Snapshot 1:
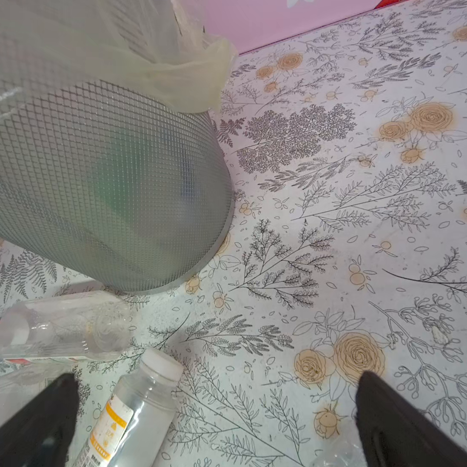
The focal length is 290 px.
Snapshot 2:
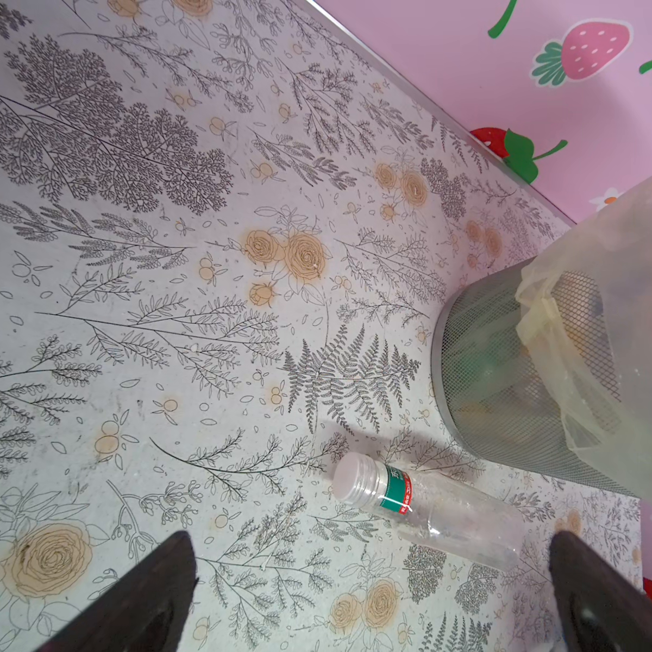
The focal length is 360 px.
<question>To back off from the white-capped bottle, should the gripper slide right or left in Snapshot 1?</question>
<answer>right</answer>
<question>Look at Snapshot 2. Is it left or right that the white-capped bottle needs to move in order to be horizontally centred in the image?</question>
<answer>left</answer>
